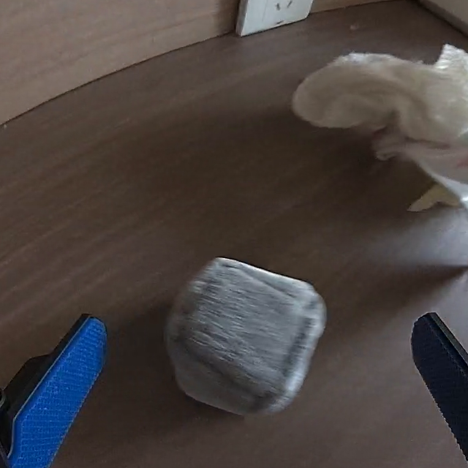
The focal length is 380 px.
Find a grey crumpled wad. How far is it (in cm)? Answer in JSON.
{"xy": [246, 334], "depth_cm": 10.9}
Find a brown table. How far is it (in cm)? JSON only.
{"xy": [192, 187], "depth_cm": 18.5}
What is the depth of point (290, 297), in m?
0.120
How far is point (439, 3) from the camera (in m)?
0.382
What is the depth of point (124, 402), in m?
0.125
